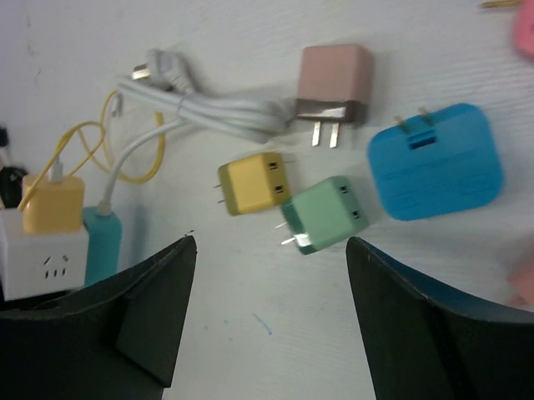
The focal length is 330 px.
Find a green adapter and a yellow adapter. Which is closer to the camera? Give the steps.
Green adapter: pixel (324, 215), depth ≈ 21.0 cm
Yellow adapter: pixel (253, 183), depth ≈ 23.8 cm
Depths: 21.0 < 23.8
Closer: green adapter
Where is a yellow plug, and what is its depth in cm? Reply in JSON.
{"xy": [52, 204], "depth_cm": 26.2}
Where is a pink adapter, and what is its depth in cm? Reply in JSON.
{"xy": [334, 79], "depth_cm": 19.6}
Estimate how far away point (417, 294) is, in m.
0.081
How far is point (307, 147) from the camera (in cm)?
23.8
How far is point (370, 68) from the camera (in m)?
0.201
